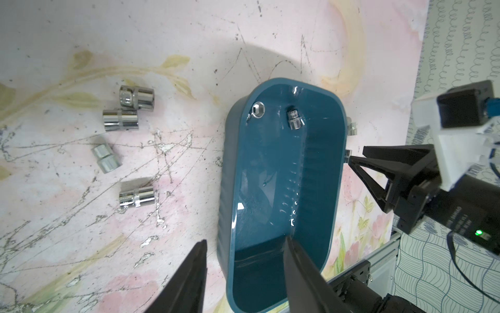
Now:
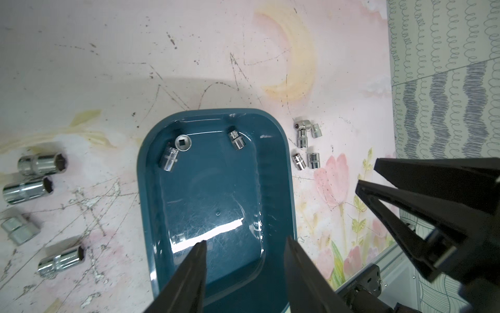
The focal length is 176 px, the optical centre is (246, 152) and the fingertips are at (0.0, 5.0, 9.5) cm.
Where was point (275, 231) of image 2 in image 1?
[309, 212]
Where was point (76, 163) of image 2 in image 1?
[160, 106]
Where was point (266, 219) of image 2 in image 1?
[302, 200]
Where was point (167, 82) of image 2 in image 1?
[247, 47]
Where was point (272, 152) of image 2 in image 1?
[326, 138]
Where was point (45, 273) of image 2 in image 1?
[124, 205]
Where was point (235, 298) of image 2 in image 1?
[267, 264]
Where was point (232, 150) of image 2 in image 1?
[287, 129]
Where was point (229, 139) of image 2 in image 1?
[287, 117]
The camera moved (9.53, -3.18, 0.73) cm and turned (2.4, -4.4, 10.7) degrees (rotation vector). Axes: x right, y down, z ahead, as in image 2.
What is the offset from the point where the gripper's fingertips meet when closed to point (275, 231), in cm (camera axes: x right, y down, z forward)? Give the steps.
Match in image 1: (309, 212)
Lens distortion: small
Without the rotation = (309, 212) rotated by (-2.4, 4.4, -10.7) degrees = (337, 208)
Shift in x = 337 − 275 = 62 px
Pixels from centre = 337 − 246 = 91 px
Depth = (focal length × move right − pixels from centre × move ahead) ÷ shift = (176 × 9.53 − 91 × 0.73) ÷ 62 = (1677.28 − 66.43) ÷ 62 = 1610.85 ÷ 62 = 26.0 cm
Right of the camera ≈ 4.3 cm
Down from the camera ≈ 10.9 cm
Offset = (right, down, depth) − fingertips = (4.3, 10.9, 26.0) − (0.0, 5.0, 9.5) = (4.3, 5.9, 16.5) cm
Would the fingertips close on that exact spot? no
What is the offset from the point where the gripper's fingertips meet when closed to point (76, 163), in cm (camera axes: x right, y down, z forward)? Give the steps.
Match in image 1: (160, 106)
Lens distortion: small
Without the rotation = (160, 106) rotated by (-2.4, 4.4, -10.7) degrees = (171, 130)
Shift in x = 171 − 76 = 95 px
Pixels from centre = 171 − 246 = -75 px
Depth = (focal length × move right − pixels from centre × move ahead) ÷ shift = (176 × 9.53 − (-75) × 0.73) ÷ 95 = (1677.28 − (-54.75)) ÷ 95 = 1732.03 ÷ 95 = 18.2 cm
Right of the camera = (x − centre x) × depth ÷ focal length = (76 − 246) × 18.2 ÷ 176 = -17.6 cm
Down from the camera = (y − centre y) × depth ÷ focal length = (163 − 152) × 18.2 ÷ 176 = 1.1 cm
Offset = (right, down, depth) − fingertips = (-17.6, 1.1, 18.2) − (0.0, 5.0, 9.5) = (-17.6, -3.9, 8.7) cm
Would the fingertips close on that exact spot? no
